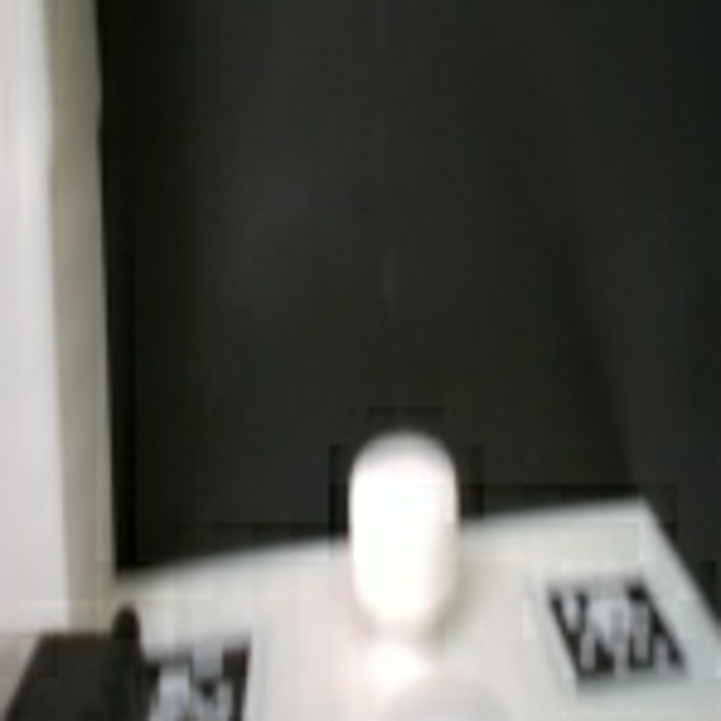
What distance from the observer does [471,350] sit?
163 mm

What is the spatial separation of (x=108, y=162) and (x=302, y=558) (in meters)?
0.06

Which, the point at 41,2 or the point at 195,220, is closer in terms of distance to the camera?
the point at 41,2

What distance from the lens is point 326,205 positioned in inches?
6.16

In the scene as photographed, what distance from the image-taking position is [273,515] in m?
0.17

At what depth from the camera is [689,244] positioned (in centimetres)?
16.3

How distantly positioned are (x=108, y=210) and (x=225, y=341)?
27 mm

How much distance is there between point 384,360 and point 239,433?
3.1 cm

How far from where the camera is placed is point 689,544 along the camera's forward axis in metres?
0.17

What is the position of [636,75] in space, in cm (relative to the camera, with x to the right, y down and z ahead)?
(5.8, -3.4, 15.6)

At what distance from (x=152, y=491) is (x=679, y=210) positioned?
0.12m

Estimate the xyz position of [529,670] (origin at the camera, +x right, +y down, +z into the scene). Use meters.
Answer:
(0.031, 0.032, 0.142)

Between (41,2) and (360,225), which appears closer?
(41,2)

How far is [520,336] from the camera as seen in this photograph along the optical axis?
16.4 centimetres

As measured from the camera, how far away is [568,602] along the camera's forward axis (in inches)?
5.98

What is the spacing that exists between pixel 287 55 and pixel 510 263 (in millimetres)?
52

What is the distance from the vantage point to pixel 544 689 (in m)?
0.14

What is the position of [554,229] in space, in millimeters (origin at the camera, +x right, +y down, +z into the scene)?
(41, -16, 160)

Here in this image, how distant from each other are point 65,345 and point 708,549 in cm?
13.9

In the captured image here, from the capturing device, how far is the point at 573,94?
15.6 cm
